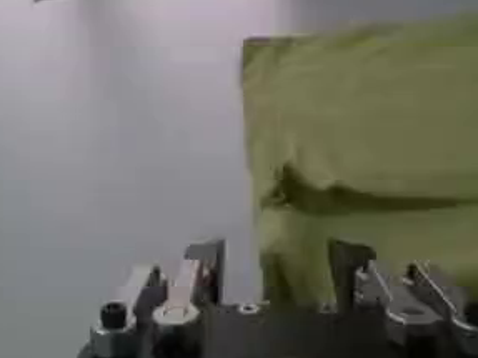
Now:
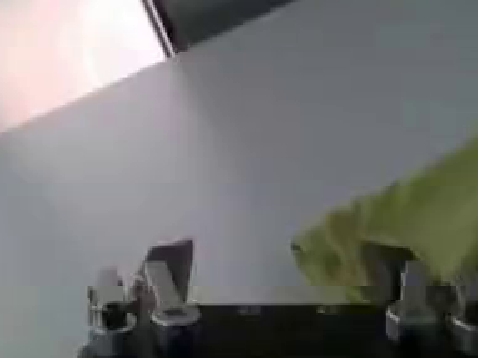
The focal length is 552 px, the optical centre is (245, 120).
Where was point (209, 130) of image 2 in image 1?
[268, 28]
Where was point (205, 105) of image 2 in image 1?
[275, 9]
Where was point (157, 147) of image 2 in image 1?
[225, 30]
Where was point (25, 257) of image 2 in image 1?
[105, 79]
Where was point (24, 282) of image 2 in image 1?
[99, 94]
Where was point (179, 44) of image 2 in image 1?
out of view
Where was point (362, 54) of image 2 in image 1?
[416, 2]
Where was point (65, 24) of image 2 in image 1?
out of view
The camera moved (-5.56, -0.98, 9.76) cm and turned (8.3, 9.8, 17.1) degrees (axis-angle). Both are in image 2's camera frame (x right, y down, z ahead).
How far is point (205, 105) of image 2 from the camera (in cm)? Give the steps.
Match in image 1: (275, 9)
Lens distortion: small
With the camera's turn undone = (275, 9) rotated by (-8.3, -9.8, -17.1) degrees = (160, 99)
Disparity in x = 160 - 205 = -45 px
Pixels from centre = 160 - 245 = -85 px
Depth = (focal length * move right - pixels from centre * move ahead) / disparity = (552 * (-5.56) - (-85) * 9.76) / (-45) = (-3069.12 - (-829.6)) / (-45) = -2239.52 / (-45) = 49.8 cm
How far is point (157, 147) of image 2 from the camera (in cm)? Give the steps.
Match in image 1: (225, 30)
Lens distortion: small
With the camera's turn undone = (225, 30) rotated by (-8.3, -9.8, -17.1) degrees = (117, 133)
Disparity in x = 117 - 157 = -40 px
Pixels from centre = 117 - 245 = -128 px
Depth = (focal length * move right - pixels from centre * move ahead) / disparity = (552 * (-5.56) - (-128) * 9.76) / (-40) = (-3069.12 - (-1249.28)) / (-40) = -1819.84 / (-40) = 45.5 cm
